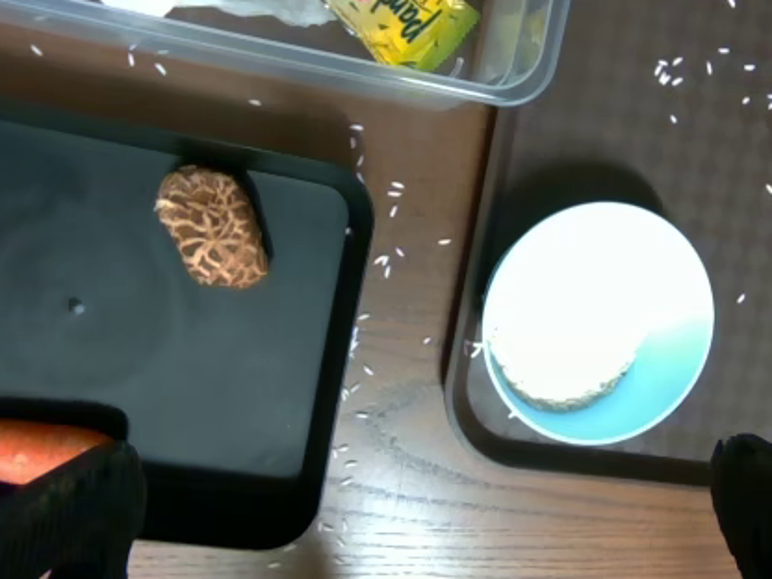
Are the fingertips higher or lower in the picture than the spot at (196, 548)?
higher
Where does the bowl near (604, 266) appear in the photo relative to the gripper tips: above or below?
above
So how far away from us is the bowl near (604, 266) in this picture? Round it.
approximately 32 centimeters
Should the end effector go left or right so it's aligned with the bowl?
right
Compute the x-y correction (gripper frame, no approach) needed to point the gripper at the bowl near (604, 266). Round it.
right by 9 centimeters / down by 7 centimeters
